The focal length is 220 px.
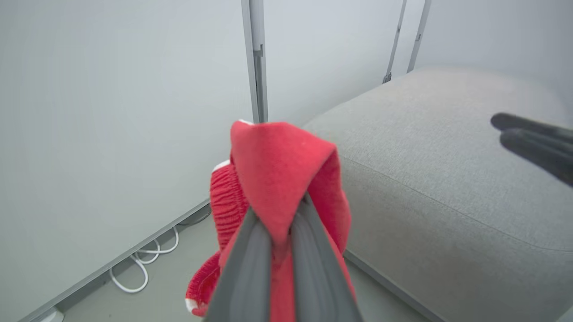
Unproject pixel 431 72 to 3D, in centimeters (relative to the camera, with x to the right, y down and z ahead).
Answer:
(58.1, -32.9, 85.4)

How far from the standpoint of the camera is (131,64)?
0.426m

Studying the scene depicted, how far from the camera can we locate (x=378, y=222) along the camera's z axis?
405mm

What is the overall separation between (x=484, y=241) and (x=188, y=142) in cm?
63.5

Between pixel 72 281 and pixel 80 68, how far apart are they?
0.484 meters

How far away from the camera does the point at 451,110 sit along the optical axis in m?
0.530

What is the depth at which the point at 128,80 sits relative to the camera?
1.422 feet

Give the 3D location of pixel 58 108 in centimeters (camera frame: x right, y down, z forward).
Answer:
(-40.2, -8.2, 36.7)

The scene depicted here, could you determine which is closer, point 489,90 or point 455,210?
point 455,210

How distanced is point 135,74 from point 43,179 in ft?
0.852

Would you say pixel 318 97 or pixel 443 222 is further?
pixel 318 97

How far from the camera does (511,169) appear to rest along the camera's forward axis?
0.352m

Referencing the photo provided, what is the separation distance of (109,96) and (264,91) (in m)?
0.422

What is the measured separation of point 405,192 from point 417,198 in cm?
2.1

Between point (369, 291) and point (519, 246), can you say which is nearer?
point (519, 246)

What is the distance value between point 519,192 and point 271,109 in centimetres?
65.8

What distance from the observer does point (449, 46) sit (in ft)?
3.738

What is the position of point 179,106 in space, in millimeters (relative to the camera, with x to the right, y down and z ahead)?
(-261, -118, 533)

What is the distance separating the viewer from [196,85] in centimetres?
54.4

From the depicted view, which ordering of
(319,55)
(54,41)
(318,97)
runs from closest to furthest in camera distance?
(54,41), (319,55), (318,97)

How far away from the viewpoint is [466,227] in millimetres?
312

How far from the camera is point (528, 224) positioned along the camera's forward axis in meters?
0.284

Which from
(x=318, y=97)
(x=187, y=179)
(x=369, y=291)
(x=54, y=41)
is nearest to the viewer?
(x=54, y=41)
